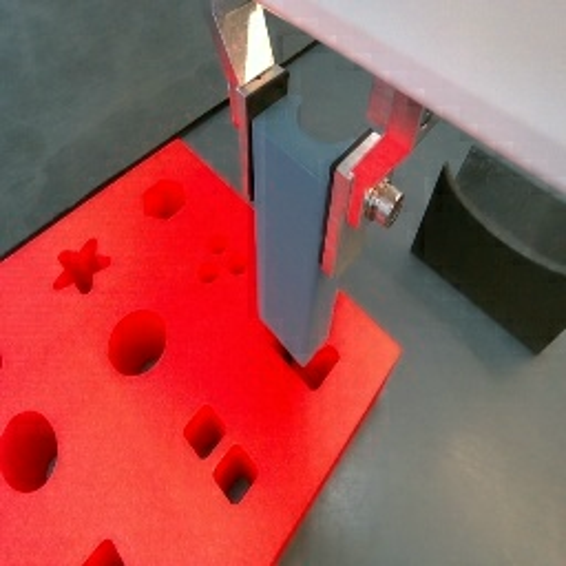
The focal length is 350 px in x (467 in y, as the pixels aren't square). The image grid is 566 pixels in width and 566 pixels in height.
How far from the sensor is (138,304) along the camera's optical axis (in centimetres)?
22.4

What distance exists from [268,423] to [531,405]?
8.01 inches

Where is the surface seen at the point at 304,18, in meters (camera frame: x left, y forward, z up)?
(-0.007, 0.086, 0.050)

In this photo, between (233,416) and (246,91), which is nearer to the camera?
(246,91)

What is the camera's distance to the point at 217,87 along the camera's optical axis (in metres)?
0.40

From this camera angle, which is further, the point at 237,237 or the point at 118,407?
the point at 237,237

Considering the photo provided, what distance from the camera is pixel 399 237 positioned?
1.068 feet

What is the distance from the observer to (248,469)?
198mm

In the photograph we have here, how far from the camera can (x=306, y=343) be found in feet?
0.56

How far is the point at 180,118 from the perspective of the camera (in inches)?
14.75

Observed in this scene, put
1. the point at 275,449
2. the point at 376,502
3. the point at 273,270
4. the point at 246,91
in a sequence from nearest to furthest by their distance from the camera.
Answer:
the point at 246,91 < the point at 273,270 < the point at 275,449 < the point at 376,502

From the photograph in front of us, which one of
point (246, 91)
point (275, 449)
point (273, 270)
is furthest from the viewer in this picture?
point (275, 449)

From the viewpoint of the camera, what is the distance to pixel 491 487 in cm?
22.7

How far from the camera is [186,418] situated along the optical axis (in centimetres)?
19.2

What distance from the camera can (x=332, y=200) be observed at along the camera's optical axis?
0.12 m

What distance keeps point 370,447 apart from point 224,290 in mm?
128

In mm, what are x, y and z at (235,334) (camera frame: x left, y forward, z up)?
(25, 217, -23)

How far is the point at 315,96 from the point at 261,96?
328 millimetres

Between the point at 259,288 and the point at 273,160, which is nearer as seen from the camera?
the point at 273,160

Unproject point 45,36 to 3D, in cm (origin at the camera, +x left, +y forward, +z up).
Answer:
(20.5, 30.4, 16.5)

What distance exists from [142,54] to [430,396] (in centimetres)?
35.8

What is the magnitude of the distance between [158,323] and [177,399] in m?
0.05

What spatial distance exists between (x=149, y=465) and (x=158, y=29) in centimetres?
32.8
